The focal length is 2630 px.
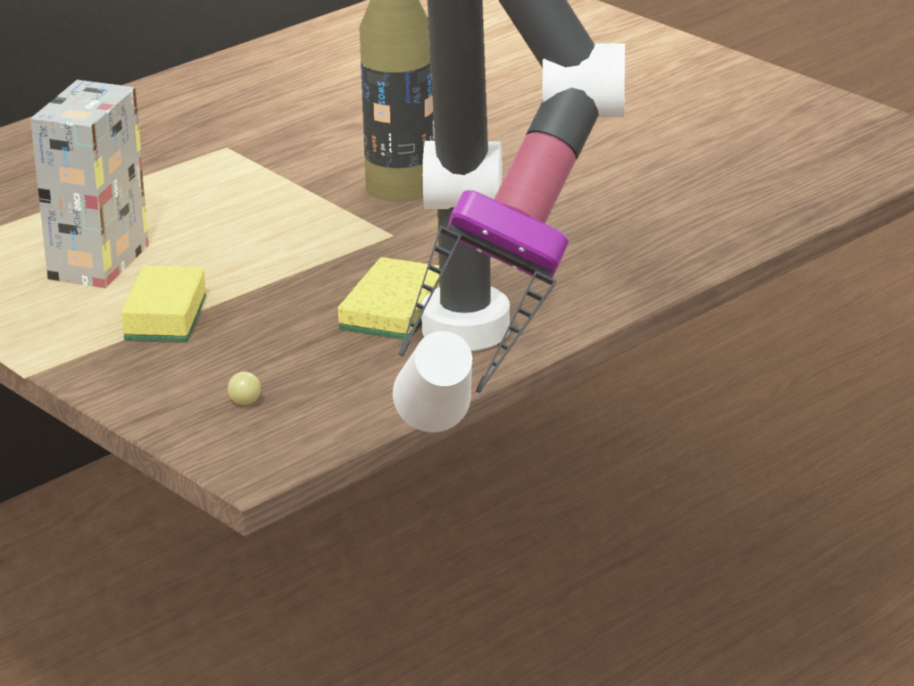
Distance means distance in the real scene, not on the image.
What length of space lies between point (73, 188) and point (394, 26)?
1.245 ft

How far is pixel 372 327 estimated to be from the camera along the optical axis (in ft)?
8.37

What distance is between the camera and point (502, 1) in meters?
2.27

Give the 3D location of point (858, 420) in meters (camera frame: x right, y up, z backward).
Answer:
(0.547, -0.105, -3.584)

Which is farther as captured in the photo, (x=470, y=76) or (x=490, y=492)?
(x=490, y=492)

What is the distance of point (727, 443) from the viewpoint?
11.606 ft

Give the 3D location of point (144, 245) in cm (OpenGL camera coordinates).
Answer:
(-32.4, 10.1, -272.3)

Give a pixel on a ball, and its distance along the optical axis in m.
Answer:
(244, 388), 2.425 m

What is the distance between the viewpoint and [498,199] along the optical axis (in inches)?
88.73

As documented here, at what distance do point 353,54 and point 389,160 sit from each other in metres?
0.42

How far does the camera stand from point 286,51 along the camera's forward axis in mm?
3192

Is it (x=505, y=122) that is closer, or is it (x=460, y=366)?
(x=460, y=366)

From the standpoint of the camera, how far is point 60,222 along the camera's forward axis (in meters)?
2.63

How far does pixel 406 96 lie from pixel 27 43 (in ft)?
2.18

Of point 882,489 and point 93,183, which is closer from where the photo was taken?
point 93,183

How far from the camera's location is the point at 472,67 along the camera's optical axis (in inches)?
92.97

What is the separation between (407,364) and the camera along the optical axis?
2.20m

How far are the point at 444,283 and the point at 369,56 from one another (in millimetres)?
346
